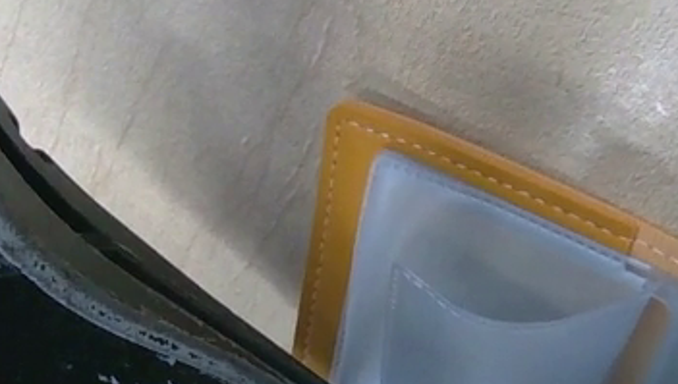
[request] is the surface at 478,373 closer than 0.18 meters to the camera
(yes/no)
[reply] Yes
[request] is the surface at 638,180 closer than 0.08 meters to the camera
(yes/no)
[reply] No
[request] is the surface at 172,305 closer than 0.05 meters to the camera
(yes/no)
[reply] No
[request] is the surface at 522,128 closer than 0.08 meters to the camera
(yes/no)
[reply] No
[request] is the surface at 159,273 closer than 0.085 meters to the camera
(yes/no)
[reply] No
[request] is the surface at 659,39 closer than 0.05 meters to the camera
(yes/no)
[reply] No
[request] Camera distance of the surface at 358,107?
[reply] Somewhere near 0.156 meters.
